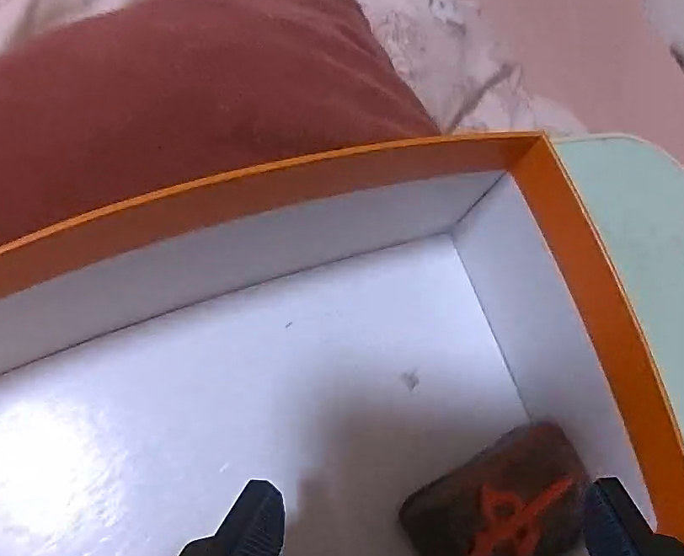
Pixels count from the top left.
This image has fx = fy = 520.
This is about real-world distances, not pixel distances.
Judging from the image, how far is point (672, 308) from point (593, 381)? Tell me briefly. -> 112 millimetres or so.
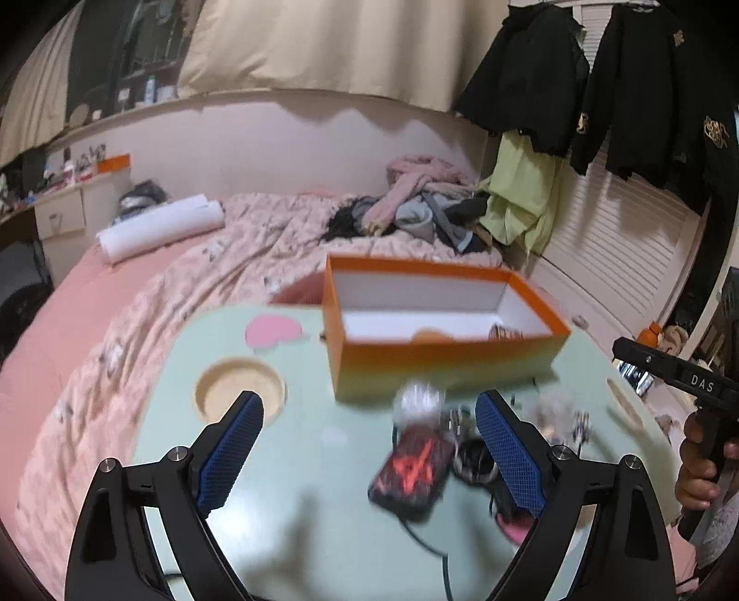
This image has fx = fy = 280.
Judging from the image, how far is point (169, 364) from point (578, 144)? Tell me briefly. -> 1023 millimetres or so.
